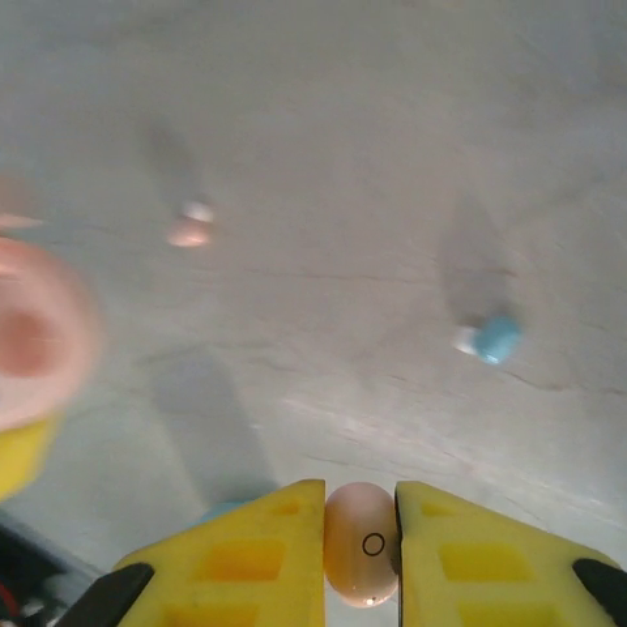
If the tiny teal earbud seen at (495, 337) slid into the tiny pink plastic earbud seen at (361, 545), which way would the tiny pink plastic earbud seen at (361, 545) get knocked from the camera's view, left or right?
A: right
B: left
B
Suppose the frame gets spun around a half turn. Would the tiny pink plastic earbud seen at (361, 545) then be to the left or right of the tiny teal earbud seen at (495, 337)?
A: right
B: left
A
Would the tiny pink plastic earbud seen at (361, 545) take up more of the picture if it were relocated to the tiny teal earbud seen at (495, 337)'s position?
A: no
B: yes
A
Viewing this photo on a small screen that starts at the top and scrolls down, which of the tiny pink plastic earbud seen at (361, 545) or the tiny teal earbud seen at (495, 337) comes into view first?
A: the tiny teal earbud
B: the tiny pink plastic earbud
A
